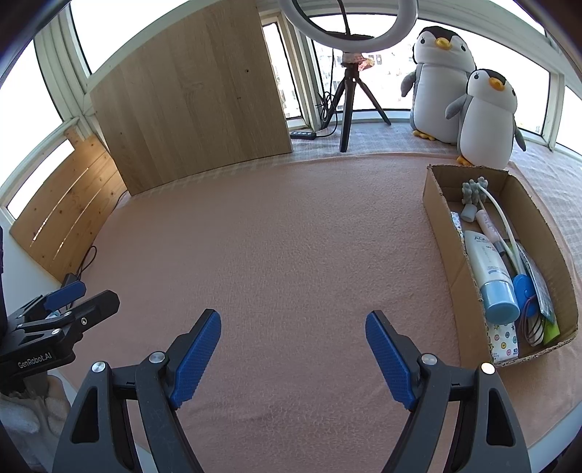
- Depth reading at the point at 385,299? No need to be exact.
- Approximately 23 cm
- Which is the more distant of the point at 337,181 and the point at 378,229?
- The point at 337,181
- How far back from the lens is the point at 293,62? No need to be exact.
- Approximately 38 cm
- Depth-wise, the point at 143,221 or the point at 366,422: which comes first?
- The point at 366,422
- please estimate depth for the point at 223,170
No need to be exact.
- Approximately 49 cm
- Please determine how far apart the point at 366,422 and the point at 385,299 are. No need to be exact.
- Approximately 13 cm
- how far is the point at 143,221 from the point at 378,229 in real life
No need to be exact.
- Approximately 51 cm
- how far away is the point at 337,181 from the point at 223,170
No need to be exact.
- Approximately 28 cm
